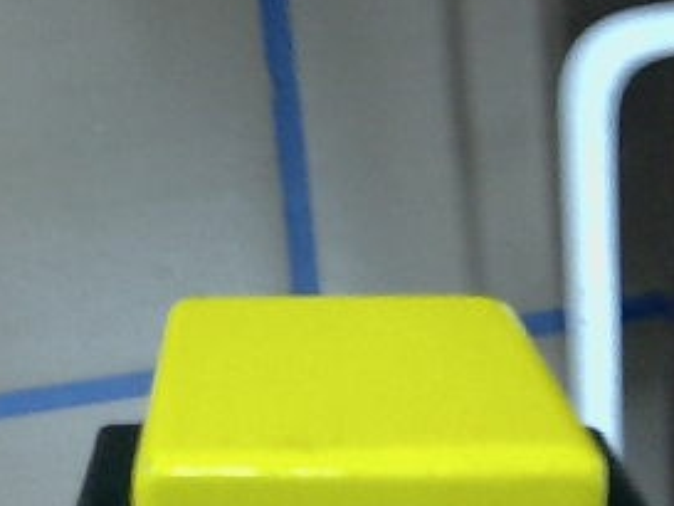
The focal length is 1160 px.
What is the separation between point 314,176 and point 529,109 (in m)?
0.076

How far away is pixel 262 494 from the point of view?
12.2 cm

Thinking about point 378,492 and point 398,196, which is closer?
point 378,492

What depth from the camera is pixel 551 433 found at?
0.129 metres

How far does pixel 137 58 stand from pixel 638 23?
0.514 ft

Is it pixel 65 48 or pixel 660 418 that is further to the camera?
pixel 660 418

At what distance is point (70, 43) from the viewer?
36.2cm

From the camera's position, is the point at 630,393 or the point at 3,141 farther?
the point at 630,393

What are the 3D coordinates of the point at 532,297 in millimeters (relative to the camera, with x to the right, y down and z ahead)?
(68, 15, 419)

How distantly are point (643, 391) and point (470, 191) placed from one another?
104 mm

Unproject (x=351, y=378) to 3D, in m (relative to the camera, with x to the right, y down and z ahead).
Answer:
(0.002, 0.014, 0.138)

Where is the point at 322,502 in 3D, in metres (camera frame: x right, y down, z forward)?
(-0.002, 0.025, 0.122)

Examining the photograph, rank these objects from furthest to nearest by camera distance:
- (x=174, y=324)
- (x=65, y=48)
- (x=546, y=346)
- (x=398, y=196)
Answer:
(x=546, y=346) → (x=398, y=196) → (x=65, y=48) → (x=174, y=324)

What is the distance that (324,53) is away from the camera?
0.375 metres

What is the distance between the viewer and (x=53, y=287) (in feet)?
1.291

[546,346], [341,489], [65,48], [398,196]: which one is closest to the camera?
[341,489]

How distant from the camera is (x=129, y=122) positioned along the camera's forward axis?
37.5 centimetres

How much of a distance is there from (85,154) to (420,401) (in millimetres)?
265

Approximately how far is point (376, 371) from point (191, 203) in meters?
0.256

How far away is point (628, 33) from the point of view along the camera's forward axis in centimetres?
30.2

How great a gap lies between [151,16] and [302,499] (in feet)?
0.873

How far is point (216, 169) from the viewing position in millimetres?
385

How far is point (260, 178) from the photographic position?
0.388m
